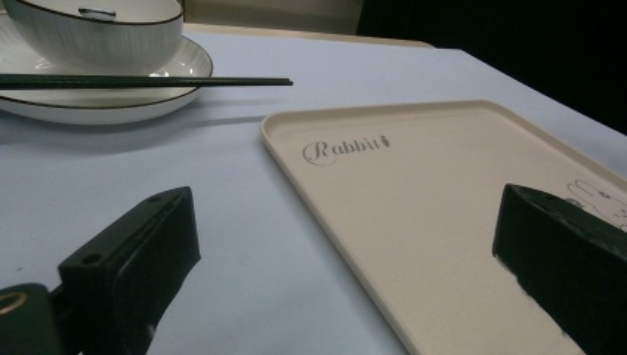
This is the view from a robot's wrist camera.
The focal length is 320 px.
- What distance is the point at column 411, row 107 from the camera at?
- 37.9 cm
- Tell me how far into the scene the point at column 357, row 124 sits, measured from the camera.
- 32.9 cm
- Say whether the point at column 300, row 198 is located less than 35 cm from the camera that shot this.
- yes
- I'm wondering how far the point at column 194, row 191 is from the point at column 330, row 102.
- 19.9 cm
- For my depth test, please say which of the point at column 395, row 150 and the point at column 194, row 191 is the farther object.
- the point at column 395, row 150
